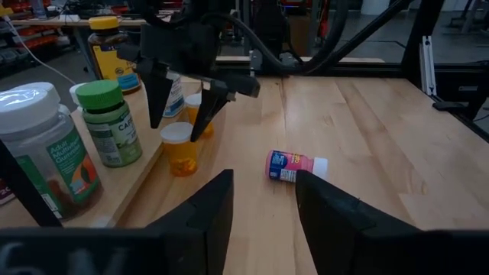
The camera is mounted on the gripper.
Is the white-capped amber bottle at <181, 147> right of the gripper or left of it?
=> left
Does the TCP fall short of the white-capped amber bottle at <181, 147> after 14 cm along its heading?
=> yes
